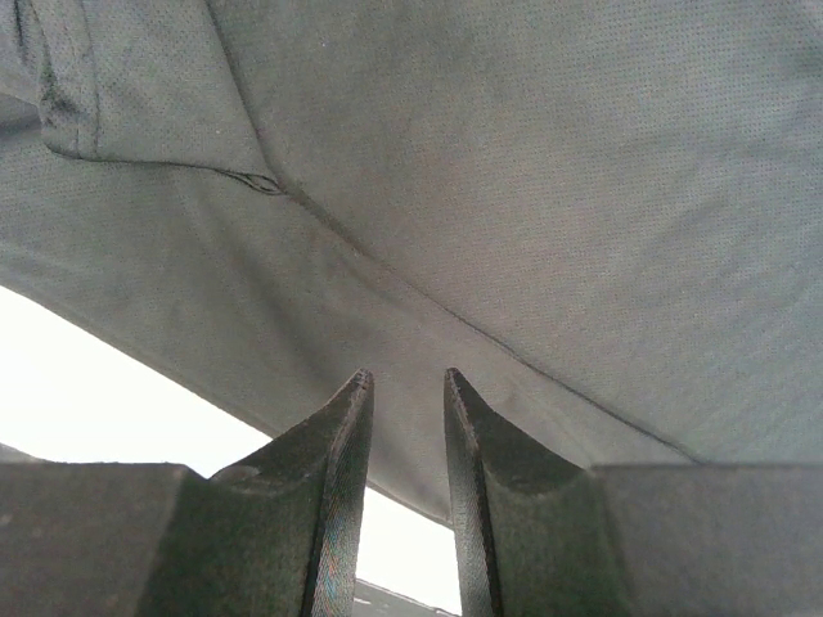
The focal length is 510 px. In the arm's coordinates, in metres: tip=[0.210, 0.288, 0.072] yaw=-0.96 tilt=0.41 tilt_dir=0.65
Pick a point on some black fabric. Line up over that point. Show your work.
Black fabric: at (556, 199)
Spot straight below the gripper: (412, 296)
Gap right in the image ≈ 0.052 m
Gap up in the image ≈ 0.039 m
Image right, in the arm's axes = (cos(yaw), sin(yaw)) = (cos(-0.96), sin(-0.96)) = (0.574, -0.819)
Image up, in the arm's axes = (-sin(yaw), cos(yaw)) = (0.819, 0.574)
Move = gap right * image right + gap up * image up = 0.052 * (0.574, -0.819) + 0.039 * (0.819, 0.574) = (0.062, -0.020) m
New position = tip + move = (0.210, 0.288) + (0.062, -0.020) = (0.272, 0.268) m
Length of the move = sqrt(0.062^2 + (-0.020)^2) = 0.065 m
Lined up to begin with (within 0.02 m)? 0.065 >= 0.02, so no
